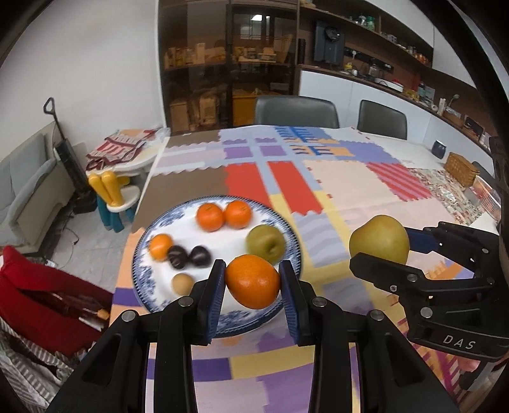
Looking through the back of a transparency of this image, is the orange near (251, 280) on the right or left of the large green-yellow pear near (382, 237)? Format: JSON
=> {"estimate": "right"}
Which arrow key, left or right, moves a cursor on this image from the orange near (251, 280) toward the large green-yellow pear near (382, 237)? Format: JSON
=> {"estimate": "right"}
